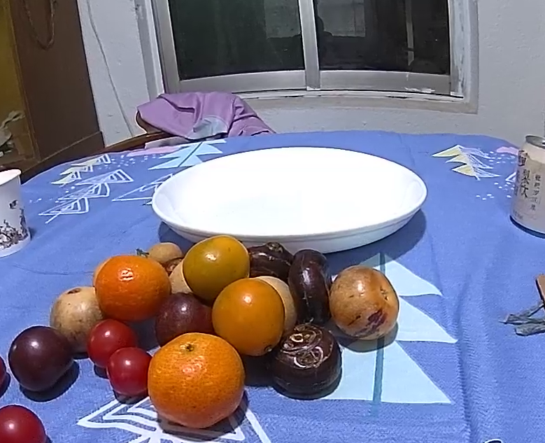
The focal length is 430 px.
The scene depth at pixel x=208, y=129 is 1.24m.
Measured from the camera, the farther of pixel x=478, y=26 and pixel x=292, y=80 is pixel x=292, y=80.
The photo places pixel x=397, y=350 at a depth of 0.23m.
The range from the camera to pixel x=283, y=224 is 0.39m.
